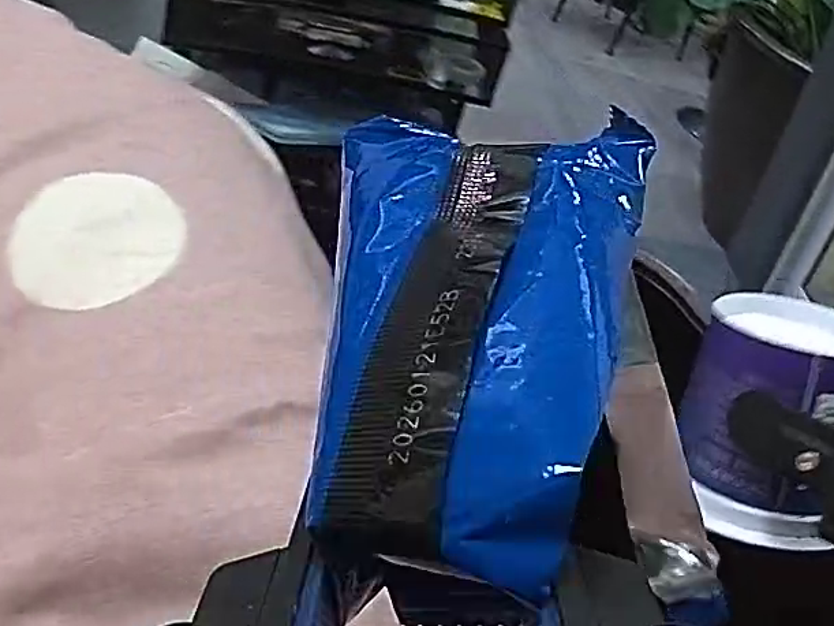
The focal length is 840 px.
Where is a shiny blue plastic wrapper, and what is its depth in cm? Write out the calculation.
Position in the image: (483, 265)
Opposite edges: (336, 317), (616, 364)
Apparent span = √((616 - 336)² + (364 - 317)²) = 284 px
True span ≈ 3.7 cm
Depth = focal length × true span / apparent span = 840 × 3.7 / 284 = 10.9 cm
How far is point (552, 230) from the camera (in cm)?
11.5
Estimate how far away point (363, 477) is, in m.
0.097
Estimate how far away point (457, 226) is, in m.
0.117
